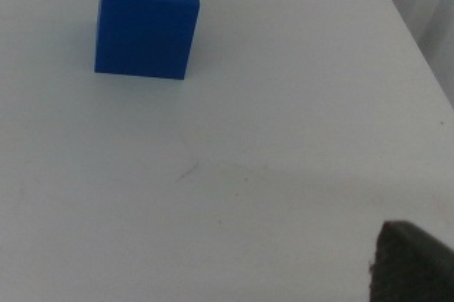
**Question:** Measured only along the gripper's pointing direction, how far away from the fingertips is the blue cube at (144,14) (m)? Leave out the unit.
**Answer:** 0.227

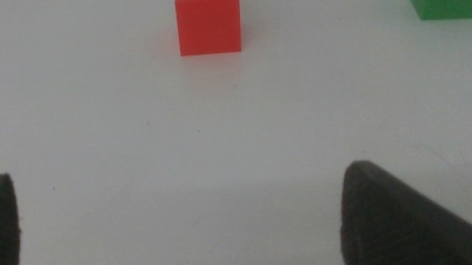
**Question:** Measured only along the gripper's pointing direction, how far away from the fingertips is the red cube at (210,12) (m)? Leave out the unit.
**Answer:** 0.315

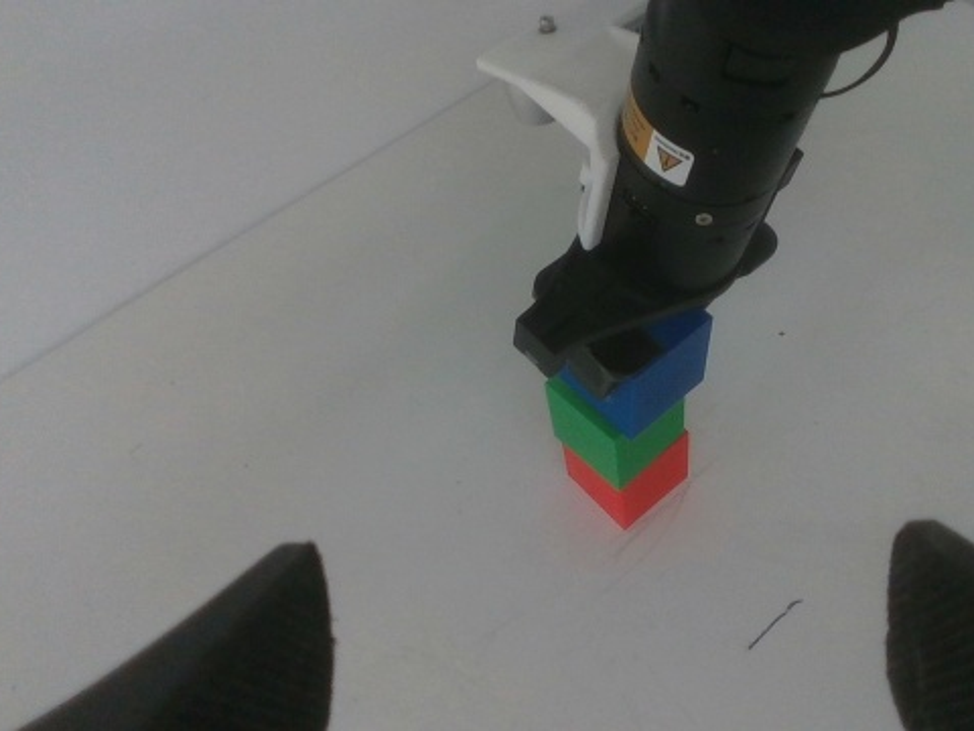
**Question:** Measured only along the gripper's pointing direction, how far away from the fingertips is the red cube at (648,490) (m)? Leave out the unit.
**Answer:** 0.350

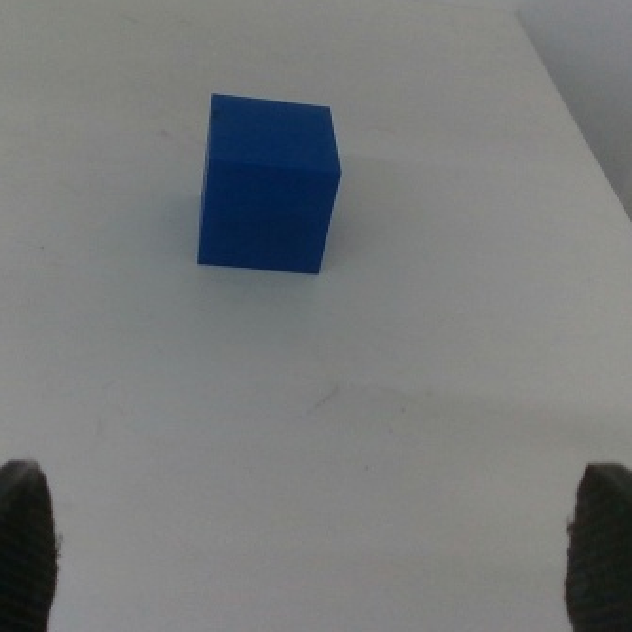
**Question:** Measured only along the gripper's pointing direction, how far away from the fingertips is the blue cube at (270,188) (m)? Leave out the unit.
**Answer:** 0.223

